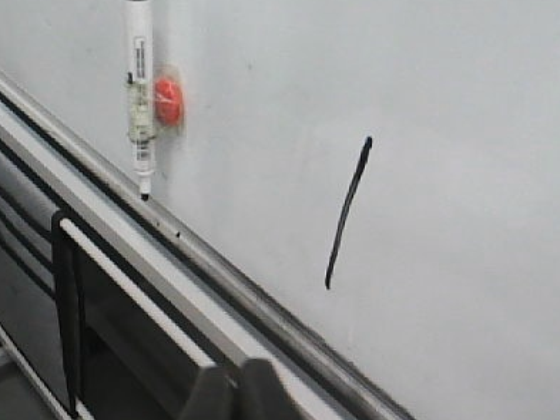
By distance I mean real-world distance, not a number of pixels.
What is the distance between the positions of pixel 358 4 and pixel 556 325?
0.146m

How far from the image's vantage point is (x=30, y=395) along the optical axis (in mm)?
1360

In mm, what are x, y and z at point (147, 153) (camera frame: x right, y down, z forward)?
(-81, -35, 424)

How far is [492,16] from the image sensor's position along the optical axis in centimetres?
24.6

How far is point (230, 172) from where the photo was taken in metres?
0.390

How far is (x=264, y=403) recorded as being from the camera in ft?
0.311

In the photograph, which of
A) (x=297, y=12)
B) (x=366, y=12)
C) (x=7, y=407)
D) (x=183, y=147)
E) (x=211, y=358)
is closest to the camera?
(x=366, y=12)

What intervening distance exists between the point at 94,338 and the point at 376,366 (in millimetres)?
412

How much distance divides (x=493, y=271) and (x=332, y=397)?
0.153 m

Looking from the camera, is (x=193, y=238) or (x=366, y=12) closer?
(x=366, y=12)

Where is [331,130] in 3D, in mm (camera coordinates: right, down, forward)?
(23, -36, 321)

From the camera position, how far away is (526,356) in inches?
11.05

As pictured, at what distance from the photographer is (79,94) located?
50.0 centimetres

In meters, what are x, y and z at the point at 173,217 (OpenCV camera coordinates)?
(-0.071, 0.005, 0.457)

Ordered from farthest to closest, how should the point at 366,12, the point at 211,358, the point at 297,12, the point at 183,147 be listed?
the point at 211,358 → the point at 183,147 → the point at 297,12 → the point at 366,12

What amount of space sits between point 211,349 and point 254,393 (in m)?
0.392

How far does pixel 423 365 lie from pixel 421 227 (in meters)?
0.070

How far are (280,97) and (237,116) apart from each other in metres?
0.037

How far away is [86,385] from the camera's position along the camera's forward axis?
75.3cm

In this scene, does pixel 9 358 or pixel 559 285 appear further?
pixel 9 358

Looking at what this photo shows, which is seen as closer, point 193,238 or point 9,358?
point 193,238

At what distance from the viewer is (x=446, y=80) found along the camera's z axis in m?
0.268

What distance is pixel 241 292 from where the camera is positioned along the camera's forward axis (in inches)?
16.48
